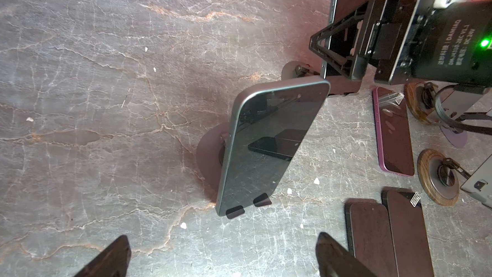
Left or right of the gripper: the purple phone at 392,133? Right, judging by the image.
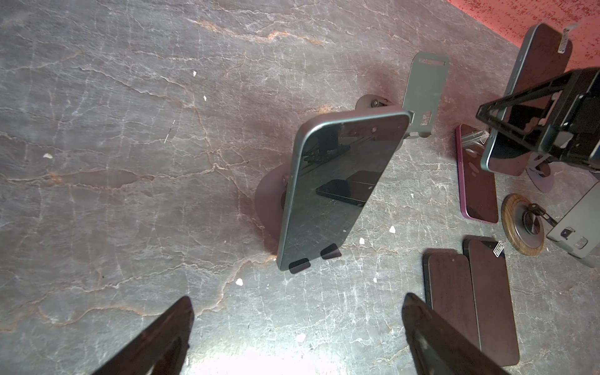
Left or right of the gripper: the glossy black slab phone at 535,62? Right, judging by the image.
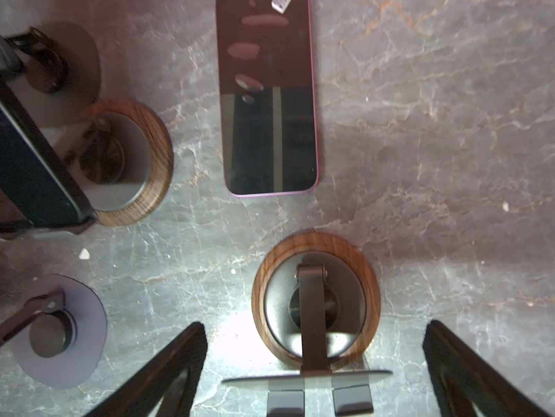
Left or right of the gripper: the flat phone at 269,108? Left, judging by the image.
